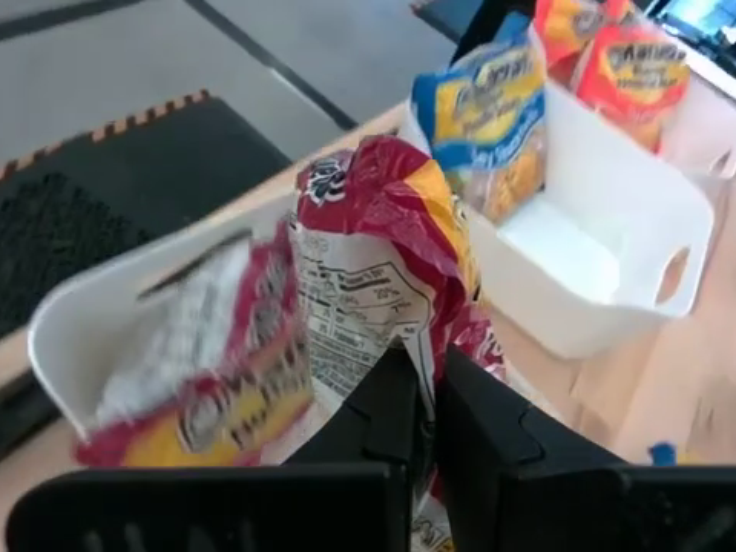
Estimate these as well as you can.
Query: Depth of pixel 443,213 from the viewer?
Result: 10.4 centimeters from the camera.
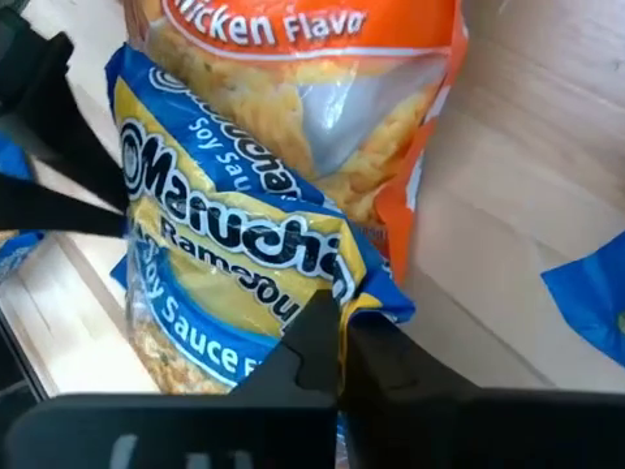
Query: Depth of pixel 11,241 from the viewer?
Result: 25.7 centimeters from the camera.
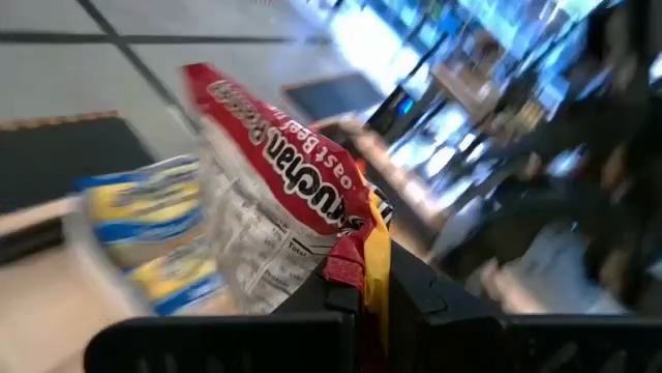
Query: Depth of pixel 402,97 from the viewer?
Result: 239.5 centimeters from the camera.
